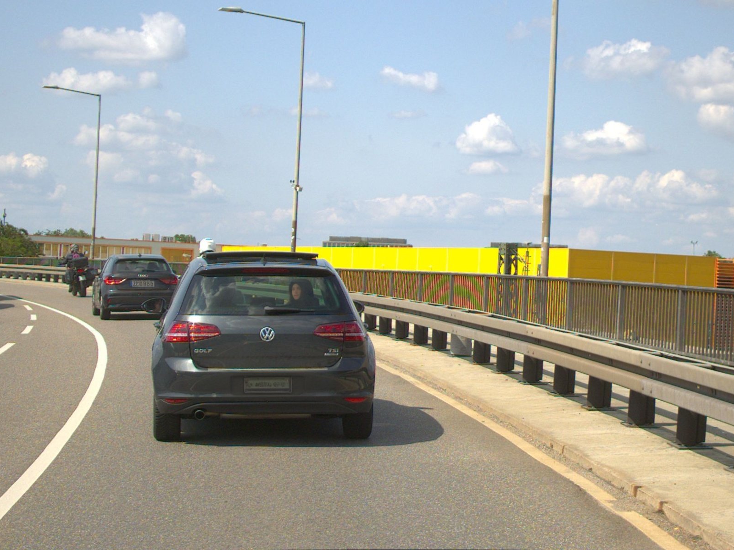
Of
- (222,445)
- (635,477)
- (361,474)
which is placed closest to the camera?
(635,477)

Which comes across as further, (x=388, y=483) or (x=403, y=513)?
(x=388, y=483)

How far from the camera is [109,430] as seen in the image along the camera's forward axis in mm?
12970

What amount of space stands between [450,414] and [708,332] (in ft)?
20.4

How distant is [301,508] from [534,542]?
1.56 metres

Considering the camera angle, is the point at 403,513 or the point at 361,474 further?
the point at 361,474

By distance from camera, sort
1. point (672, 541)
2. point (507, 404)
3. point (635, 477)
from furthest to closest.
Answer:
1. point (507, 404)
2. point (635, 477)
3. point (672, 541)

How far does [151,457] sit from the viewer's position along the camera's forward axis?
11.4 m

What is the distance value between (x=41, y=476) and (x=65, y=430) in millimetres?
2509

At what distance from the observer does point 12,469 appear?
10.7m

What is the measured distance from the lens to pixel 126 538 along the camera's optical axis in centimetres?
822

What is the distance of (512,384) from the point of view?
16470 mm

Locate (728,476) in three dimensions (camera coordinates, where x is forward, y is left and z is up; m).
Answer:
(9.96, -2.30, -1.28)

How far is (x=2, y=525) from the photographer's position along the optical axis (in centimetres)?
850

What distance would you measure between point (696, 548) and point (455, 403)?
7.37 m

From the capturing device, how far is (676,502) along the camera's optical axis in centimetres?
901

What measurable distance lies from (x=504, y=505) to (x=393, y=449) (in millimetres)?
2616

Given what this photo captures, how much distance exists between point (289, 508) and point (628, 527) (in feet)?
6.55

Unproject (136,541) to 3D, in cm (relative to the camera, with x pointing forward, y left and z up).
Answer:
(814, 119, -137)

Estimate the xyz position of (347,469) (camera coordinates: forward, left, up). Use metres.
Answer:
(10.87, 0.13, -1.33)

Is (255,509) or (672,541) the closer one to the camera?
(672,541)

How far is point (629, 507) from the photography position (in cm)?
924

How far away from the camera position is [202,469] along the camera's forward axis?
10712 mm
